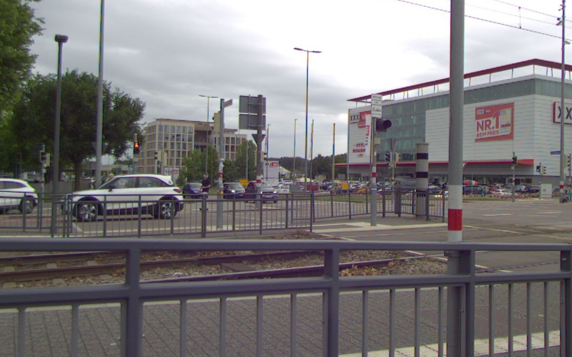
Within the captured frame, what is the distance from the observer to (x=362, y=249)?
9.85 metres

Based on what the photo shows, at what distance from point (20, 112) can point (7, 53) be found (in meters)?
19.8

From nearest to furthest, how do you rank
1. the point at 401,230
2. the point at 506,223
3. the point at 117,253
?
the point at 117,253 < the point at 401,230 < the point at 506,223

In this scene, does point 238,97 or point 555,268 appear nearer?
point 555,268

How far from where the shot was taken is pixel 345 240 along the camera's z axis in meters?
11.1

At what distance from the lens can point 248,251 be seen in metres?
9.50

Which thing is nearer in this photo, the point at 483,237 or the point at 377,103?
the point at 483,237

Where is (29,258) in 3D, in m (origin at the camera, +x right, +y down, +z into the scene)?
(-4.43, 1.33, 9.15)

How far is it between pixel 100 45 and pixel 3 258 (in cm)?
1704

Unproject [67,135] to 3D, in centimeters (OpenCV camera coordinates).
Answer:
(-1825, -347, 4401)

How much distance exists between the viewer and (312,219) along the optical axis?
52.0 ft

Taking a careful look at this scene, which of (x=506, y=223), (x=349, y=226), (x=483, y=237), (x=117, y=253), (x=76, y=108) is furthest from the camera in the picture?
(x=76, y=108)

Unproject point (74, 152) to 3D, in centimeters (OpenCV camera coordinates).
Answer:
(-1965, -234, 4899)

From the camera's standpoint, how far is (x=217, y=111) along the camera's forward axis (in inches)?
582

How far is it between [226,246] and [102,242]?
8.14ft

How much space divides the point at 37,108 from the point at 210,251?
4012 cm

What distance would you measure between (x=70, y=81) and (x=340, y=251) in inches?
1591

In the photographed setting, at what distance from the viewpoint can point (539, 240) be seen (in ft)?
36.2

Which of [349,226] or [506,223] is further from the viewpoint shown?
[506,223]

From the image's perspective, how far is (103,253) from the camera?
966 centimetres

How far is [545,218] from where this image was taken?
1633 cm

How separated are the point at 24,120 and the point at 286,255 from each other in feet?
140

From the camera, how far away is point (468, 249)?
9.67 metres
